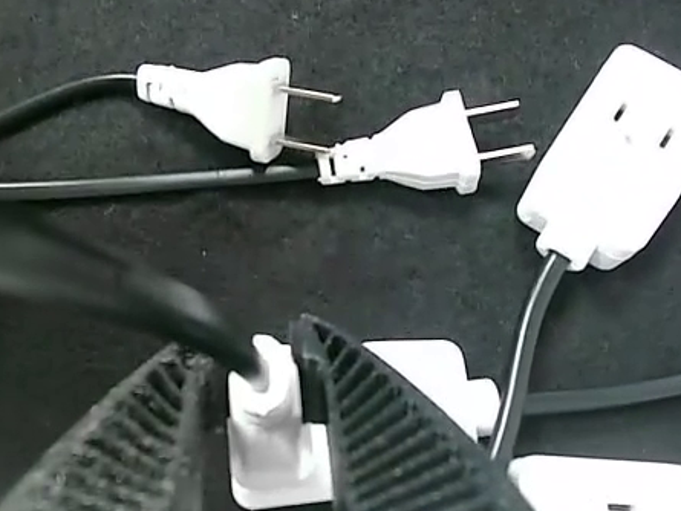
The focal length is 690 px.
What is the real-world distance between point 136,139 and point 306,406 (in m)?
0.09

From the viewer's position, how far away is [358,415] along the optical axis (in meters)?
0.10

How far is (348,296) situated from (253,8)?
8.7 cm

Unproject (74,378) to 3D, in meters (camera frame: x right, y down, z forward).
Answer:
(-0.059, 0.027, 0.153)

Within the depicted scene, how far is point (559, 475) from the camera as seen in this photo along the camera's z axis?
5.33 inches

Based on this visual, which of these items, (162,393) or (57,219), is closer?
(162,393)

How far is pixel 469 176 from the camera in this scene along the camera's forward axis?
0.17m

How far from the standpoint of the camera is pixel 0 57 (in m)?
0.18

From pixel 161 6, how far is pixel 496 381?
0.433ft

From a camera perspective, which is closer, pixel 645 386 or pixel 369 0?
pixel 645 386

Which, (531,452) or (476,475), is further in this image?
(531,452)

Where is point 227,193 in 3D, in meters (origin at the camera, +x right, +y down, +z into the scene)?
(-0.028, -0.015, 0.171)

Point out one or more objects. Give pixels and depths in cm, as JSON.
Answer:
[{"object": "white outlet socket", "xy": [622, 153], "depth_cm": 16.4}, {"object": "white plug", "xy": [273, 430], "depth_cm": 11.8}]

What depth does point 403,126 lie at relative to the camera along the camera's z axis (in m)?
0.17

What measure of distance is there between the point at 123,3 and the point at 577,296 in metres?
0.14

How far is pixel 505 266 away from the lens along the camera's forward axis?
0.557 feet

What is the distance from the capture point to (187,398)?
0.10 meters

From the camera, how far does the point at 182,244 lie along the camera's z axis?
16.6cm
